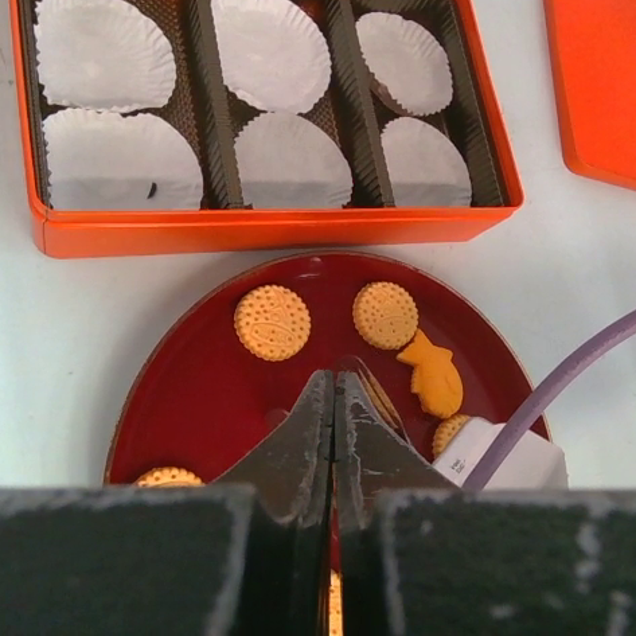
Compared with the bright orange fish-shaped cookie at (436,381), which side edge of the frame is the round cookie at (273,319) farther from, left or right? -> right
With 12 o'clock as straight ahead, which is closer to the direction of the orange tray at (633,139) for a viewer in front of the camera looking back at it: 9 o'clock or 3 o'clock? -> 9 o'clock
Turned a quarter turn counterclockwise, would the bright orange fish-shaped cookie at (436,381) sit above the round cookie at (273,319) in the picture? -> yes
